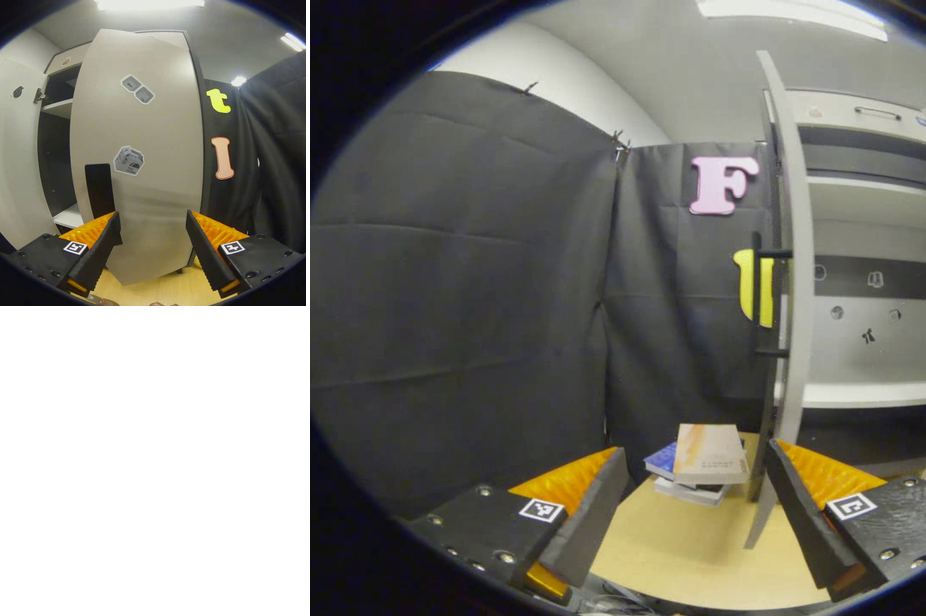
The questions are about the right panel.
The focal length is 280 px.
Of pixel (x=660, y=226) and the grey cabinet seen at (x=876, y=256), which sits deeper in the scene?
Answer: pixel (x=660, y=226)
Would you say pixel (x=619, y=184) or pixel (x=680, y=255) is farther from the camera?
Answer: pixel (x=619, y=184)
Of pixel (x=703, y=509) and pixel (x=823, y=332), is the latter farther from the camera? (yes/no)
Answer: yes
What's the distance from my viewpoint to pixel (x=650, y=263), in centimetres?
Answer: 103.0 cm
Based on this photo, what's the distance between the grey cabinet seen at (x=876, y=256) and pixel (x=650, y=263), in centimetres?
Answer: 78.2 cm
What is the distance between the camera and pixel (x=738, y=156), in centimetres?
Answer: 96.1 cm
